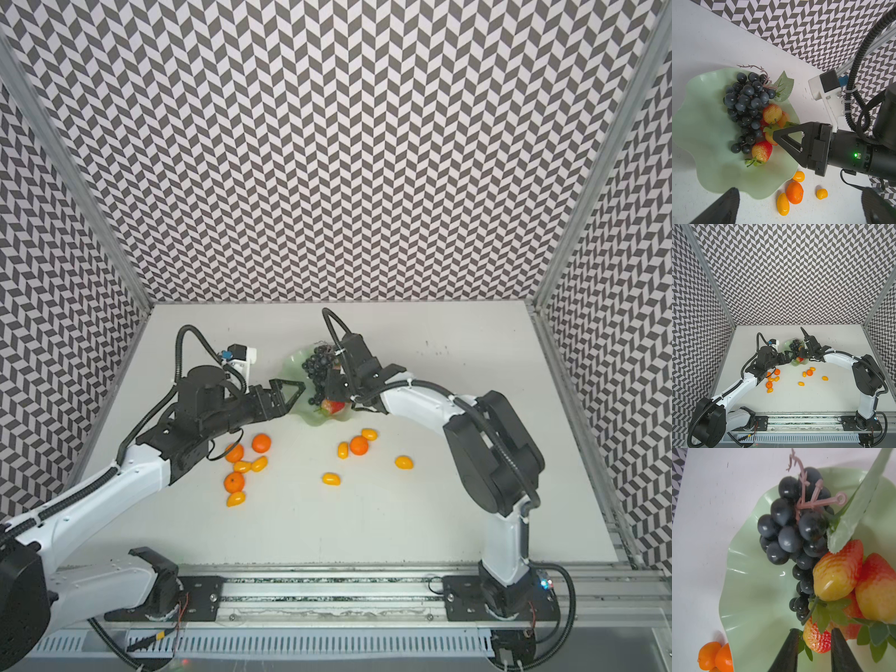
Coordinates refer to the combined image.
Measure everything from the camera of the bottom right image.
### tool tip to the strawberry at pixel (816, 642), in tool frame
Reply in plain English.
To get to the strawberry at pixel (816, 642): 0.4 inches right, 1.4 inches down and 0.7 inches forward.

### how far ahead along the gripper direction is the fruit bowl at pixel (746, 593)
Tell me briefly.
Approx. 3.0 inches.

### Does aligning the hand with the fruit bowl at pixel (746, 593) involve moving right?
no

